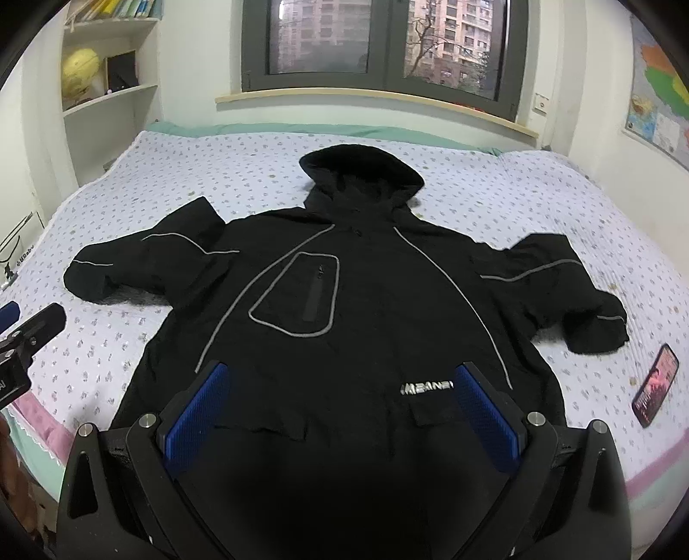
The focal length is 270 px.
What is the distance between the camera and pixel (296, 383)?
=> Approximately 0.281 metres.
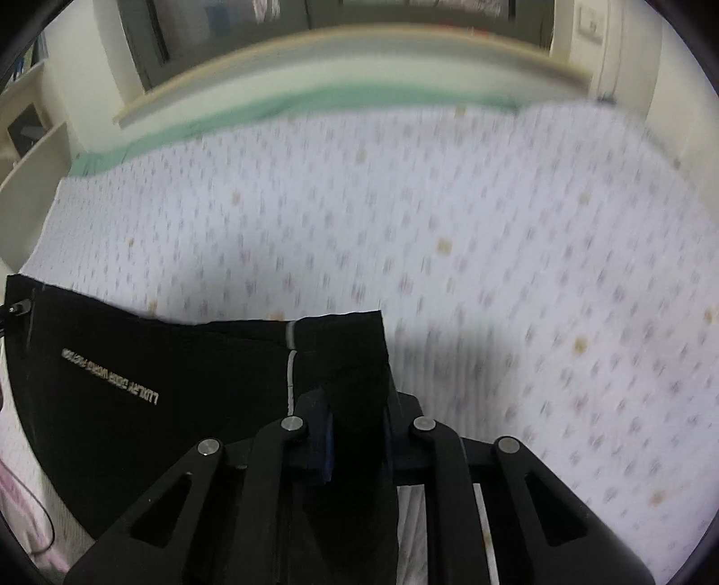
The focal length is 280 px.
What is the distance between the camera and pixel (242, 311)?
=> Approximately 0.322 metres.
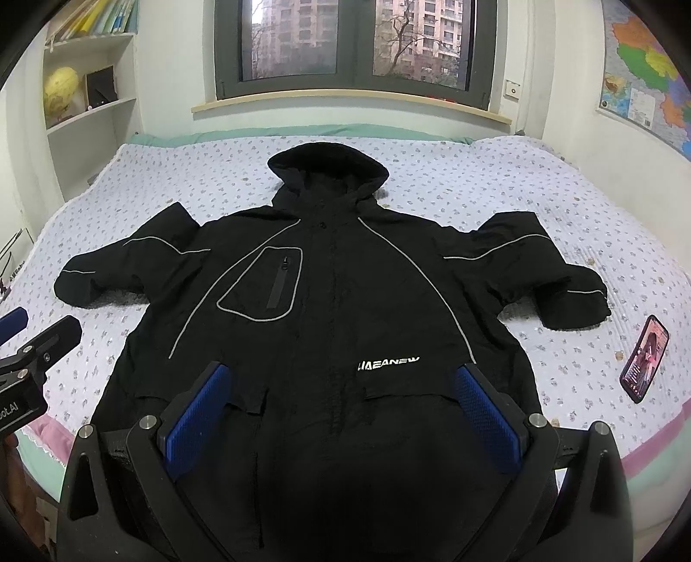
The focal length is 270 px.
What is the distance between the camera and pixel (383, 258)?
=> Approximately 0.445 metres.
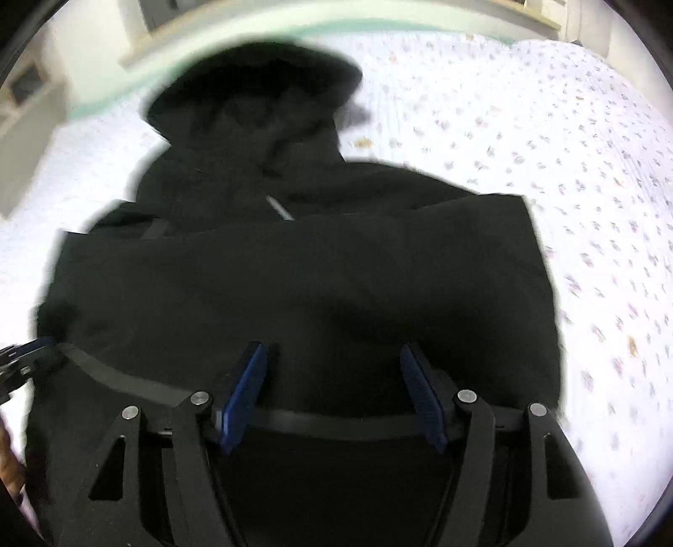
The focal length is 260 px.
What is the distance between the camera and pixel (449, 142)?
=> Approximately 0.240 metres.
